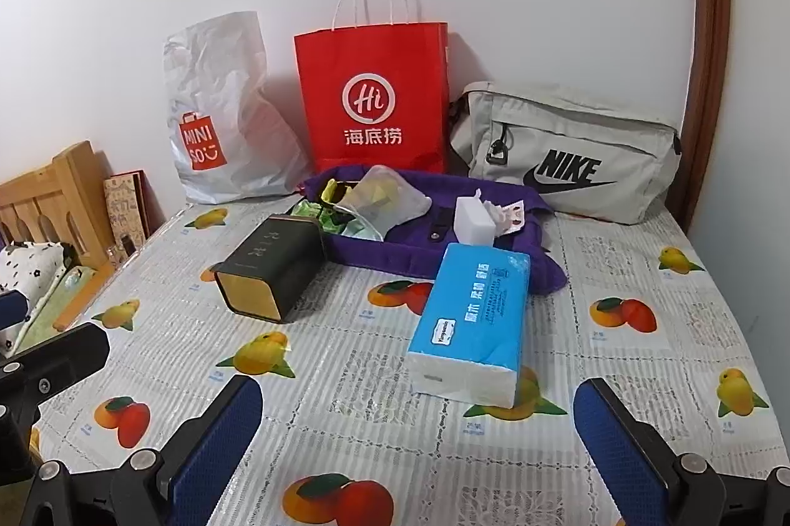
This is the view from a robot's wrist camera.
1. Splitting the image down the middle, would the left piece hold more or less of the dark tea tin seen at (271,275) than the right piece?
more
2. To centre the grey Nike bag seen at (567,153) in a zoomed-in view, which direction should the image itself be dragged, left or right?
left
